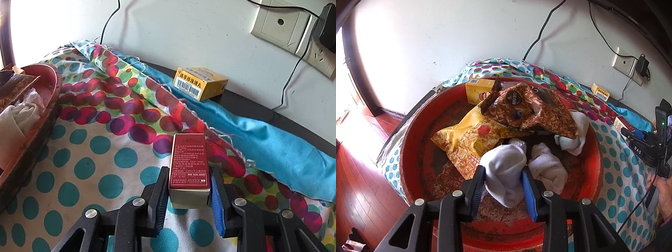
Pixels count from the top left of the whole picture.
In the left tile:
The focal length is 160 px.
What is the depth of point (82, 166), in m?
0.130
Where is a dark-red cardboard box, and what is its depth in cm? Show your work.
Pixel: (189, 162)
Edge pixels: (169, 171), (209, 171)
Size in the image = 209 - 169 = 40 px
Actual size ≈ 2.9 cm
Distance = focal length × actual size / size in the image = 160 × 2.9 / 40 = 11.6 cm
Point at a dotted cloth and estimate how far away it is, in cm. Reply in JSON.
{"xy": [86, 162], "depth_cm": 13.4}
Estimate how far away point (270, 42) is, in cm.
21.3
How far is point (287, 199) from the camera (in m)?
0.147
